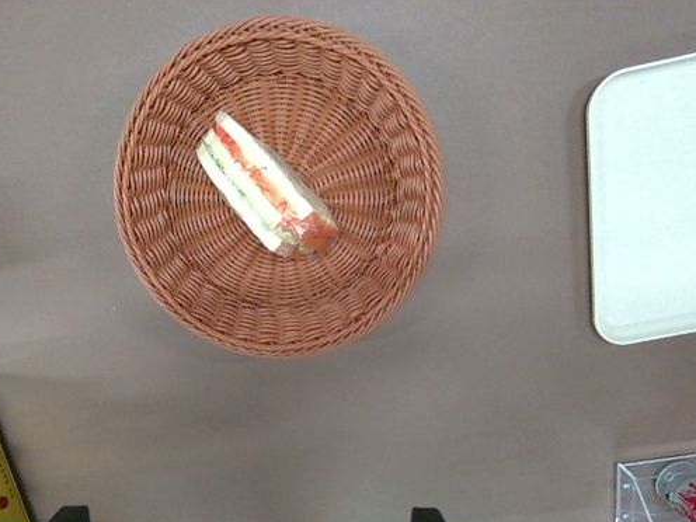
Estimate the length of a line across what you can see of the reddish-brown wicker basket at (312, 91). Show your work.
True span: about 28.8 cm
Edge pixels: (115, 186), (442, 186)
Span in the image = 442 - 115 = 327 px
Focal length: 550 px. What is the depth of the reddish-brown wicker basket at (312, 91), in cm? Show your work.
Depth = focal length * true span / span in the image = 550 * 28.8 / 327 = 48.4 cm
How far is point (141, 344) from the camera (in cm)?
58.9
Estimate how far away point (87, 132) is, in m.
0.519
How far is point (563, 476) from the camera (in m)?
0.629
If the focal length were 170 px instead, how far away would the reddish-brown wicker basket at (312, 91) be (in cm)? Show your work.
Depth = focal length * true span / span in the image = 170 * 28.8 / 327 = 15.0 cm
